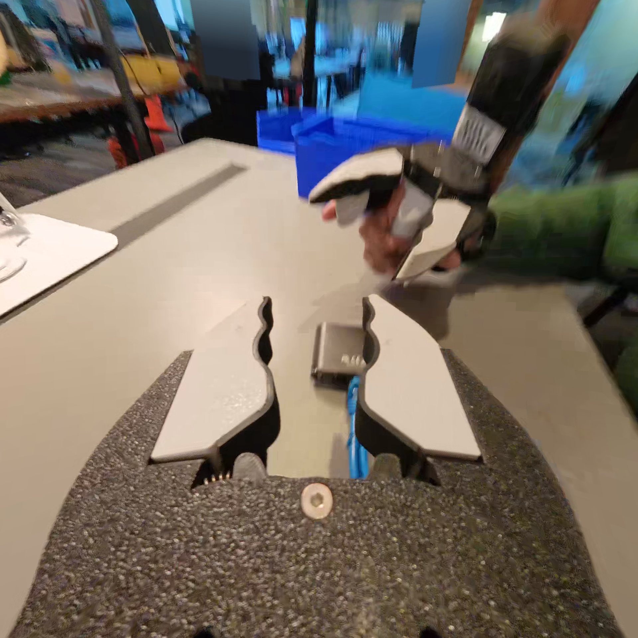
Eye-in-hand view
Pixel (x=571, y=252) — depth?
About 34.4 cm.
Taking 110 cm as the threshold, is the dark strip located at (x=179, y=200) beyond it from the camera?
Nope.
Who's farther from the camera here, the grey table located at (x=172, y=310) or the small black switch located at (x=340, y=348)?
The grey table.
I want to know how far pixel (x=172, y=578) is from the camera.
About 4.1 cm.
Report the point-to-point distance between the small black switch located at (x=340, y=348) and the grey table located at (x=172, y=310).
About 17.7 cm.
